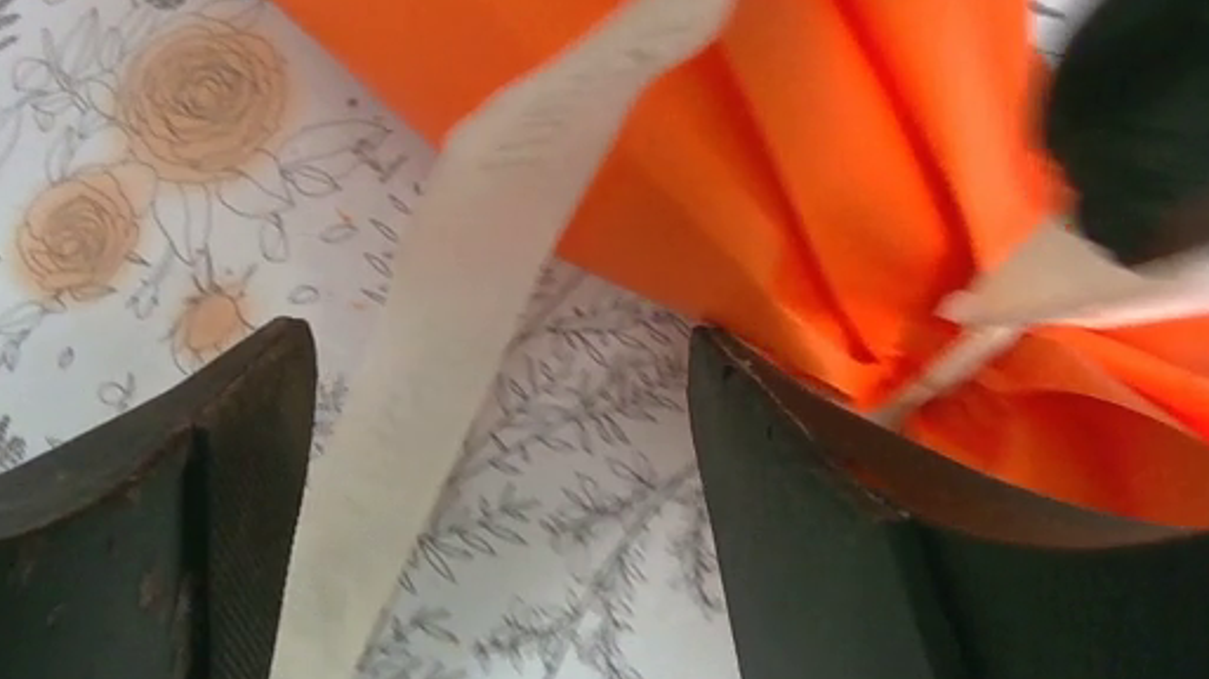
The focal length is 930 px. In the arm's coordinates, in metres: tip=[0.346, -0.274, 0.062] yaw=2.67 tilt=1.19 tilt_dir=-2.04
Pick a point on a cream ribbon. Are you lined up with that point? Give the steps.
Cream ribbon: pixel (345, 567)
Where the gripper would land if lowered straight down: (504, 387)
Offset right in the image ≈ -0.033 m
Offset up in the image ≈ -0.037 m
Image right, in the arm's axes = (cos(yaw), sin(yaw)) = (cos(2.67), sin(2.67)) = (-0.891, 0.454)
Image up, in the arm's axes = (-sin(yaw), cos(yaw)) = (-0.454, -0.891)
Move = offset right × image right + offset up × image up = -0.033 × (-0.891, 0.454) + (-0.037) × (-0.454, -0.891) = (0.046, 0.018) m
Target = tip + move = (0.346, -0.274) + (0.046, 0.018) = (0.392, -0.256) m
Length of the move = √(0.046² + 0.018²) = 0.049 m
Lined up (within 0.02 m)? 0.049 ≥ 0.02, so no
